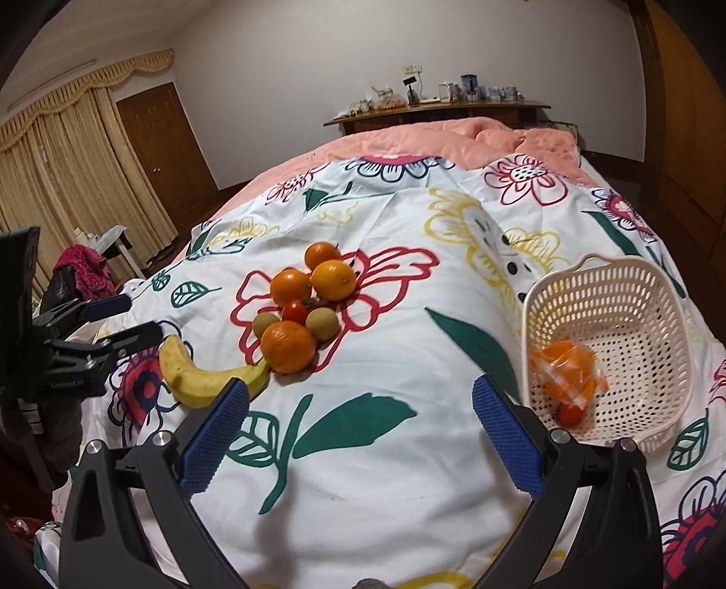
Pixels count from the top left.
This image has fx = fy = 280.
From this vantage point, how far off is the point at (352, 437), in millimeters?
126 millimeters
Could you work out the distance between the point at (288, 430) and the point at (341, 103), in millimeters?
3099 millimeters
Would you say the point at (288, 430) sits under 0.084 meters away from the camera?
No
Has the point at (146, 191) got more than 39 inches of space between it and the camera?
Yes
